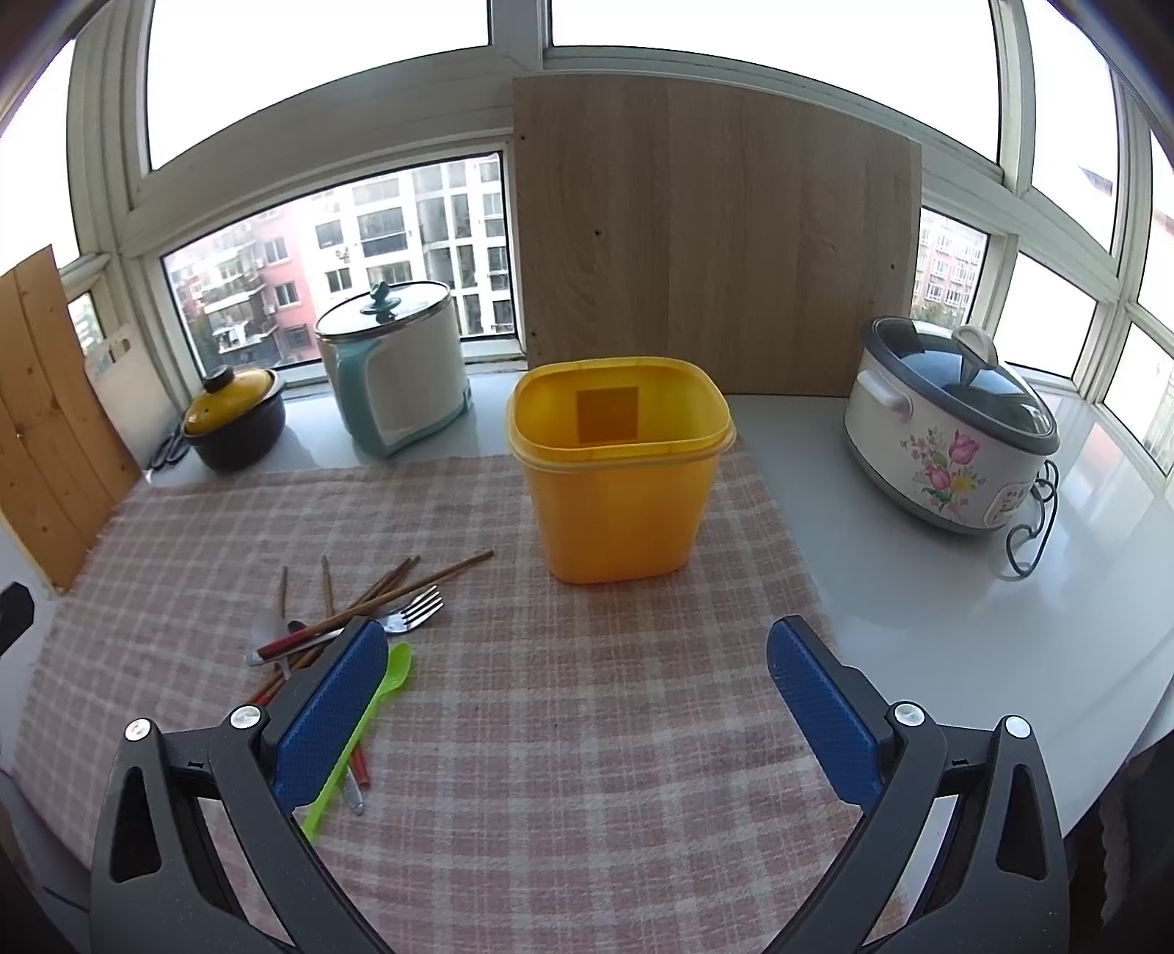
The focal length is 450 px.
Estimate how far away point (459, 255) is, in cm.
57.4
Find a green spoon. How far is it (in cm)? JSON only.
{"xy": [401, 654], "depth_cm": 30.0}
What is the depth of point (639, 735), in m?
0.262
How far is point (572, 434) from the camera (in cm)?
36.9
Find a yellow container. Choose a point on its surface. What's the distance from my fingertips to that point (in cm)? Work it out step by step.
Where the fingertips would meet: pixel (582, 612), depth ≈ 12.9 cm
Yellow container: pixel (580, 455), depth ≈ 25.3 cm
Forward = object depth - fingertip depth = 25.3 - 12.9 = 12.4 cm
Right of the fingertips ≈ 0.0 cm
Down from the fingertips ≈ -5.5 cm
Distance = sqrt(forward^2 + right^2 + down^2) = sqrt(12.4^2 + 0.0^2 + (-5.5)^2) = 13.6 cm
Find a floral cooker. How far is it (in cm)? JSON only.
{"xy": [943, 425], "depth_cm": 30.7}
